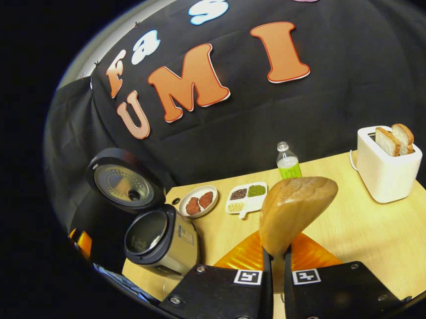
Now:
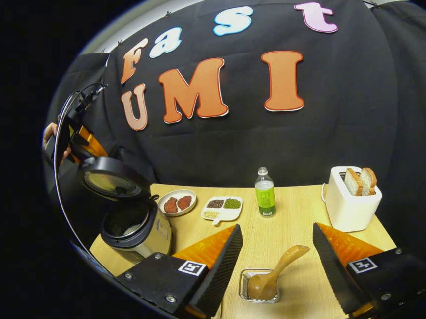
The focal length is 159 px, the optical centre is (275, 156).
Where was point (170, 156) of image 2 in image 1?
[182, 155]
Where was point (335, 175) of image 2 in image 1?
[364, 137]
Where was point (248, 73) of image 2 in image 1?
[241, 51]
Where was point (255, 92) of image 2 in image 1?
[254, 67]
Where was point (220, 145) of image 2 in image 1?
[231, 131]
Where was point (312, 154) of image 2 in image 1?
[332, 122]
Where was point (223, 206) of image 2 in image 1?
[248, 195]
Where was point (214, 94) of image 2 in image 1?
[211, 79]
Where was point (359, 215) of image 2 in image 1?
[401, 179]
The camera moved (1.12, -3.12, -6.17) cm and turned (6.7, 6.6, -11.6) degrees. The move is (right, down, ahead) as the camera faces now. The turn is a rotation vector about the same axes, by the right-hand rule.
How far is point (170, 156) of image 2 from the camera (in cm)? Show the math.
Match in image 1: (182, 155)
Lens distortion: too large to triangulate
Depth ≈ 71.0 cm
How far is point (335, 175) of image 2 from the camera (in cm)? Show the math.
Match in image 1: (364, 137)
Lens distortion: too large to triangulate
Depth ≈ 46.9 cm
